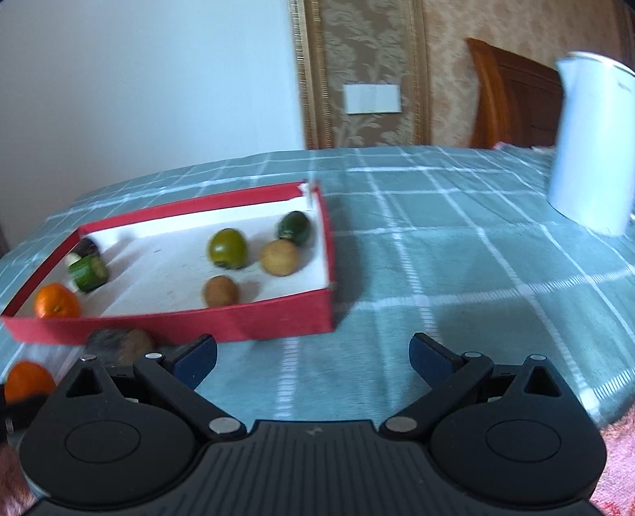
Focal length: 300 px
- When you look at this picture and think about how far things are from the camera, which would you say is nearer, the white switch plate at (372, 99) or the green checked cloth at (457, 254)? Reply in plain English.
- The green checked cloth, I think.
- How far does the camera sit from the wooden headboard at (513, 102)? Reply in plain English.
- 32.1in.
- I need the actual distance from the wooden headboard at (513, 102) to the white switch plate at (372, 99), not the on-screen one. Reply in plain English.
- 22.3in or so.
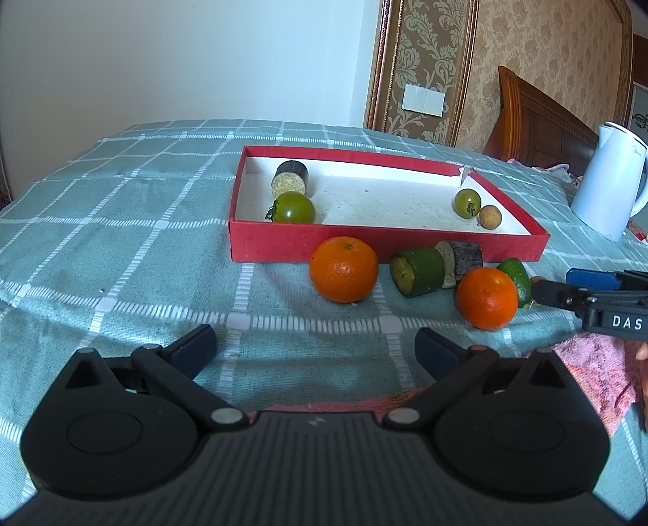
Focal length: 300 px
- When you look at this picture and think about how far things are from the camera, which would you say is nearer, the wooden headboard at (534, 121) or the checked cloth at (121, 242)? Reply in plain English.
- The checked cloth, I think.
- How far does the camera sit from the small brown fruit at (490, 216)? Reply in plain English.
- 11.6in.
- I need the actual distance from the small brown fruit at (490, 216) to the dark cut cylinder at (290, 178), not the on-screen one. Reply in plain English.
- 8.7in or so.
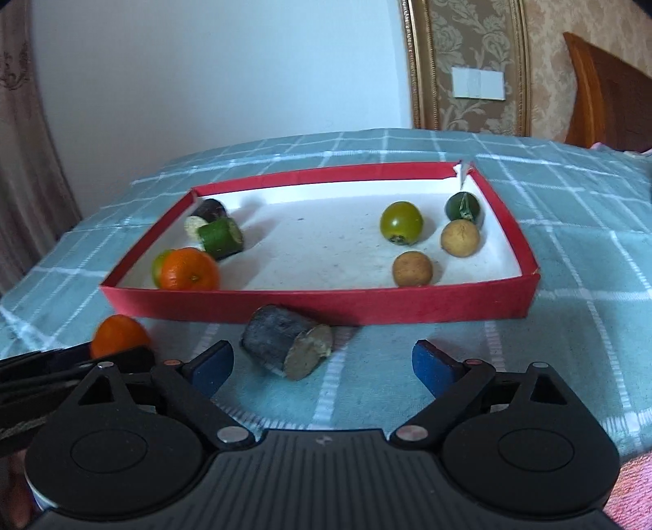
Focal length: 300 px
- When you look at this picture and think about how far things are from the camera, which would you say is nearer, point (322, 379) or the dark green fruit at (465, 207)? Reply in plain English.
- Point (322, 379), I think.
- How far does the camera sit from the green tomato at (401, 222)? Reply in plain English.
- 8.8in.
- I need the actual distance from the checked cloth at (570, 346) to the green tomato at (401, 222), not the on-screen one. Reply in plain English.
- 5.9in or so.
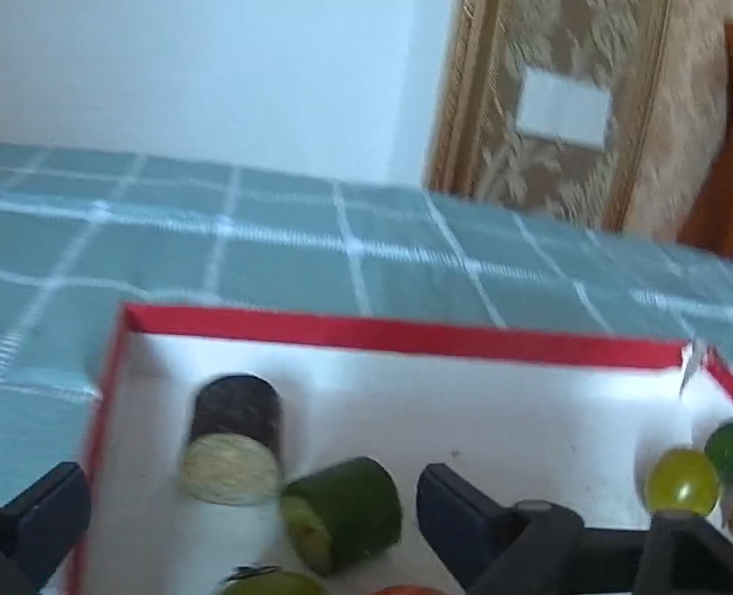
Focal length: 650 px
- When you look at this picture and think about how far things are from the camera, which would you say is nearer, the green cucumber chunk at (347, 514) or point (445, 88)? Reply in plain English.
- The green cucumber chunk at (347, 514), I think.
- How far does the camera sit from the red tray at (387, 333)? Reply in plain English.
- 11.6in.
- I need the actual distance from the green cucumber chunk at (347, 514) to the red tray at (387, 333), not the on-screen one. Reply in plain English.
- 4.7in or so.
